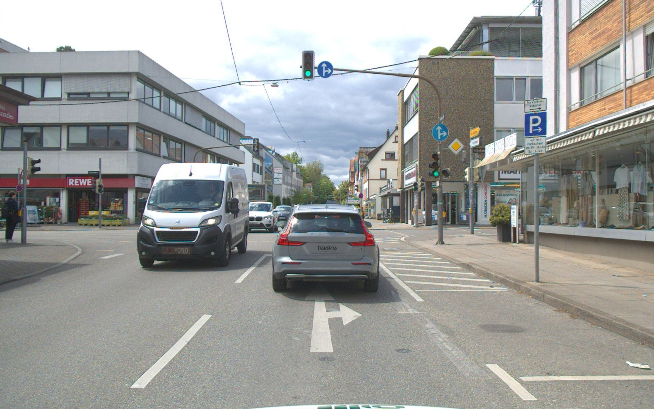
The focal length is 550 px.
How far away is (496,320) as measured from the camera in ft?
24.4

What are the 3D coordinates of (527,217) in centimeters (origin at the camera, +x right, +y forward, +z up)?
(668, 1881, -55)

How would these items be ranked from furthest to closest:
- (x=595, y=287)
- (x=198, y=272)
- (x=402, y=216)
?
1. (x=402, y=216)
2. (x=198, y=272)
3. (x=595, y=287)

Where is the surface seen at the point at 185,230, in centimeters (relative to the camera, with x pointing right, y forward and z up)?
(-343, 1289, -65)

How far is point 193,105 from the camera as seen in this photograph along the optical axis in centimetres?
5290

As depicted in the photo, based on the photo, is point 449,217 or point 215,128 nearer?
point 449,217

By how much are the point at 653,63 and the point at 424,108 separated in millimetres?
21890

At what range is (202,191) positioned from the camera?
14976 millimetres

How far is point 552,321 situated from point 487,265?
544 centimetres

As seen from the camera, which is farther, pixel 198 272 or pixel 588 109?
pixel 588 109

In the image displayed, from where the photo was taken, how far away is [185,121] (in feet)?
171

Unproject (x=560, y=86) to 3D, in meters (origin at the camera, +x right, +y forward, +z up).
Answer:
(8.63, 20.76, 4.15)

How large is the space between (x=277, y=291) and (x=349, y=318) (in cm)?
215

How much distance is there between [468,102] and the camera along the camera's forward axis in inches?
1459

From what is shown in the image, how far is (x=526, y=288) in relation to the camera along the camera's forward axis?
9.75 meters

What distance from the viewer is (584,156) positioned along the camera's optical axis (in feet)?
53.7

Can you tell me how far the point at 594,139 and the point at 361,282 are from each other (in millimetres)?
7452

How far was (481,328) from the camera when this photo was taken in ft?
22.5

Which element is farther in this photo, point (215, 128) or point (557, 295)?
point (215, 128)

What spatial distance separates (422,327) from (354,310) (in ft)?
4.45

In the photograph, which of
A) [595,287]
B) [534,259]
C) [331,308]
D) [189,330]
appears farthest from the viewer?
[534,259]

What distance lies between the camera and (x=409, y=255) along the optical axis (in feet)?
53.2

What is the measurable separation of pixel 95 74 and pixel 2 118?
30.0m
